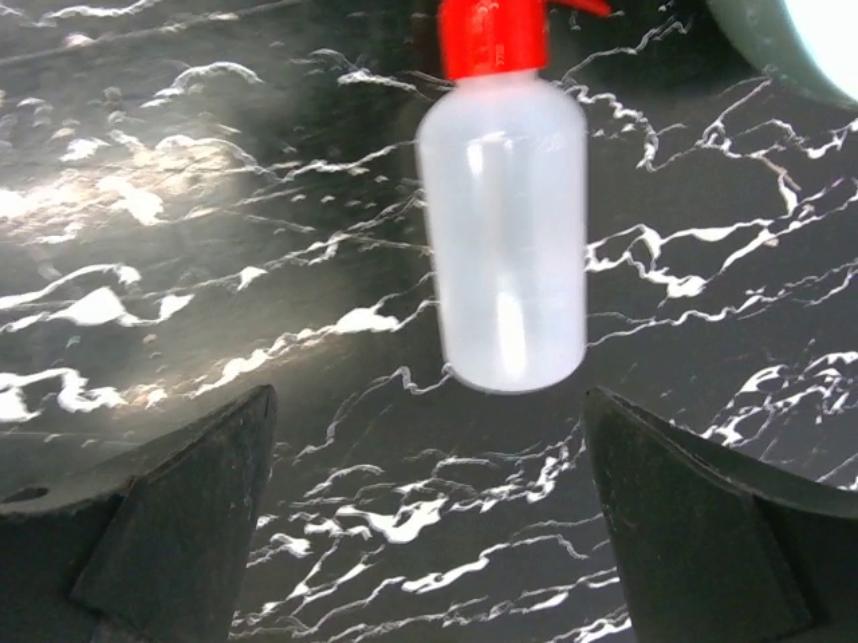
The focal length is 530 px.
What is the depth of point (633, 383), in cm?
28.5
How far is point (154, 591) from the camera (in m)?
0.08
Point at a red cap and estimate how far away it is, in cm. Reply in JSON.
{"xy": [489, 36], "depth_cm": 16.1}
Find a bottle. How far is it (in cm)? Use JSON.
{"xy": [502, 144], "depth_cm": 16.4}
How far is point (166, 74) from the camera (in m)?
0.18
